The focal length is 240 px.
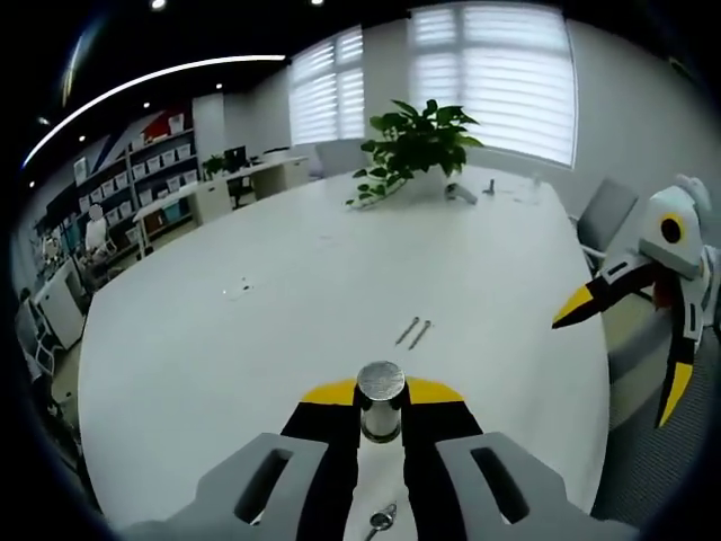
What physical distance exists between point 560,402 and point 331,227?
1.947 ft

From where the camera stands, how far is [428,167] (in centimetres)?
69.2

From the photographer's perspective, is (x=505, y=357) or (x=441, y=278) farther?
(x=441, y=278)

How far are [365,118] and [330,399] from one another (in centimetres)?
320.9

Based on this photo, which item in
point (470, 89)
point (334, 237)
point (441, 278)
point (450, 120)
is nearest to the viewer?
point (441, 278)

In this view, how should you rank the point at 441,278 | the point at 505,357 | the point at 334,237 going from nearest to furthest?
the point at 505,357, the point at 441,278, the point at 334,237

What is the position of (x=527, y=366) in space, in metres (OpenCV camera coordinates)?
(0.183, 0.110, 0.234)

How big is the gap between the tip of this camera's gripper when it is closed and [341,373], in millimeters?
149

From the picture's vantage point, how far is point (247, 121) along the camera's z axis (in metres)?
4.05

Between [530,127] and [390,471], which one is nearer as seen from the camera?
[390,471]

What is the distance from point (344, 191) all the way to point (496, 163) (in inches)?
70.77

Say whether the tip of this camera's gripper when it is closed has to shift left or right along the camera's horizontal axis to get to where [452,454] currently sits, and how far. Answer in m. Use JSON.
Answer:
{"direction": "right", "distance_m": 0.017}

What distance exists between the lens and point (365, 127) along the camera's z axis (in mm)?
2623

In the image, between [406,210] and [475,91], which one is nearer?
[406,210]

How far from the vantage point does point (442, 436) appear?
61 millimetres

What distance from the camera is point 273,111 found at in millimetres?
3582

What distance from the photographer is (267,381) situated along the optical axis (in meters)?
0.23

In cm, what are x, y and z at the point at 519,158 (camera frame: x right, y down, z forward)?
(134.7, -111.2, 176.3)

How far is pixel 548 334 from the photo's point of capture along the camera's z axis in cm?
27.2

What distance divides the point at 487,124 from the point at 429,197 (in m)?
1.79

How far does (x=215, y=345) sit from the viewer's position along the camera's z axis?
27.3 cm

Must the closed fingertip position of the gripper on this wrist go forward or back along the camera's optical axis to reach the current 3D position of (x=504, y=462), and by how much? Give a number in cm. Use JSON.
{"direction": "back", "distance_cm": 7.3}

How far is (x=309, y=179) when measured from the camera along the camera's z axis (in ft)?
10.24

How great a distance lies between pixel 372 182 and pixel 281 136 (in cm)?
420.8

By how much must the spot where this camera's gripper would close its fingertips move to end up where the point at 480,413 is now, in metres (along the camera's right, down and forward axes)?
(0.101, 0.079, 0.082)

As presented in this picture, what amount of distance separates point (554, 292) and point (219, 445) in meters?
0.54

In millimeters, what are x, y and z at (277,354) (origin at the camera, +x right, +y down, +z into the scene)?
(-124, 97, 270)
